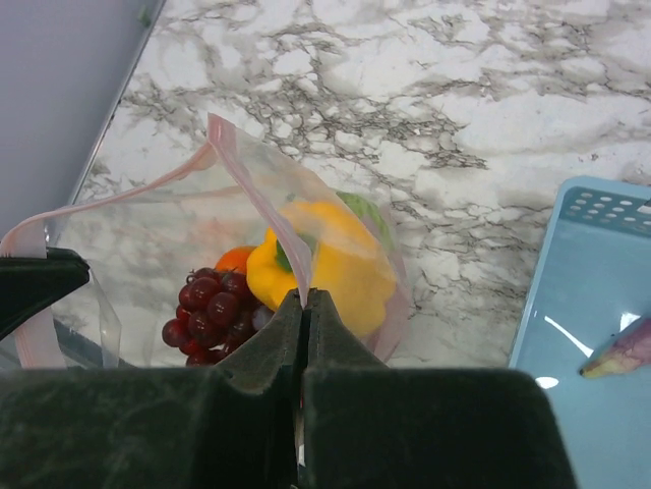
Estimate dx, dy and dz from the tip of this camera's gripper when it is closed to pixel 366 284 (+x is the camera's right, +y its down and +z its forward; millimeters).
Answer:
(26, 1, 66)

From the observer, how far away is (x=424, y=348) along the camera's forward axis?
1.377ft

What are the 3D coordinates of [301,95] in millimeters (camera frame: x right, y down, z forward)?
(-36, -200, 523)

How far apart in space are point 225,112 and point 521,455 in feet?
1.917

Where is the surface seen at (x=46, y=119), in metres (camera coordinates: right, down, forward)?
(-0.417, -0.188, 0.581)

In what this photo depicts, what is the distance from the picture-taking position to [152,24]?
2.085 feet

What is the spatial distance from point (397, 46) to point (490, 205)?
23.5 cm

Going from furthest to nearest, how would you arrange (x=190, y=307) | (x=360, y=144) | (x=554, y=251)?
(x=360, y=144) → (x=554, y=251) → (x=190, y=307)

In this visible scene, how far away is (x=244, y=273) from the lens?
0.775 ft

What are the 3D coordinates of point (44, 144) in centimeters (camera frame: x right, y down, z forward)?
(-42.5, -15.4, 58.9)

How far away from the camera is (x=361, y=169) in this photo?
479 millimetres

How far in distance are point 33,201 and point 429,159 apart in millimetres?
585

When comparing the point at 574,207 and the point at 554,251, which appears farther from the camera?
the point at 554,251

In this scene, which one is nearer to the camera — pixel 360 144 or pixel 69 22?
pixel 360 144

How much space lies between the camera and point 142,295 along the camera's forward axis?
51.6 cm

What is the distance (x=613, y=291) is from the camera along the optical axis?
37.6cm

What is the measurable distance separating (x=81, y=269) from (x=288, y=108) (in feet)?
1.319

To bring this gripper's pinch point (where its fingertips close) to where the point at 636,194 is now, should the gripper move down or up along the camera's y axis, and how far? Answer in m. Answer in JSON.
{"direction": "up", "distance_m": 0.062}

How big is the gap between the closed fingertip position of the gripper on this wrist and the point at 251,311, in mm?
85

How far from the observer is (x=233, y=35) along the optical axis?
0.577 metres

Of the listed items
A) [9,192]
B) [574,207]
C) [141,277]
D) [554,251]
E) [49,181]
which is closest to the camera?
[574,207]

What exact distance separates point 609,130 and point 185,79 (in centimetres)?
54.9

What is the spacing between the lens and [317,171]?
0.494m

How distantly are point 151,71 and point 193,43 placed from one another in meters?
0.081

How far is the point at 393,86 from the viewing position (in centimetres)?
48.8

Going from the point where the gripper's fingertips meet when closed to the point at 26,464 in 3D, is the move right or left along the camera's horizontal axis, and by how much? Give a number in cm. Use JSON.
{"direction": "left", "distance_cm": 1.7}

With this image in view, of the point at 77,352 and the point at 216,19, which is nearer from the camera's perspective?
the point at 77,352
